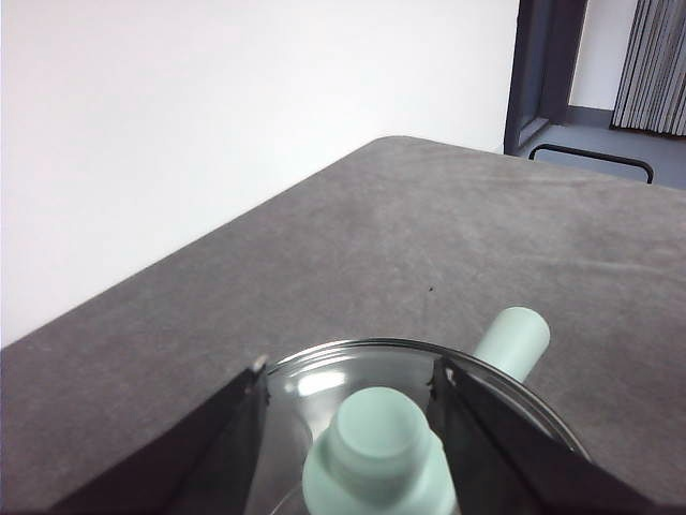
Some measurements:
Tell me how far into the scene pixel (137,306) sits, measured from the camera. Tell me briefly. Measured from the camera, pixel (137,306) is 49.6 centimetres away.
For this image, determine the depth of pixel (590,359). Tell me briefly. From where the picture was taken, pixel (590,359) is about 41.2 centimetres away.
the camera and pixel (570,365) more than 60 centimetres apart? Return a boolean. false
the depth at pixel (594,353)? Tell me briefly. Pixel (594,353) appears at a camera distance of 41.8 centimetres.
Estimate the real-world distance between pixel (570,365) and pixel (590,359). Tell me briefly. The distance separating pixel (570,365) and pixel (590,359) is roughly 1.9 centimetres.
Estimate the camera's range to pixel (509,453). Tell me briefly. Relative to the camera, pixel (509,453) sits at a depth of 7.8 centimetres.
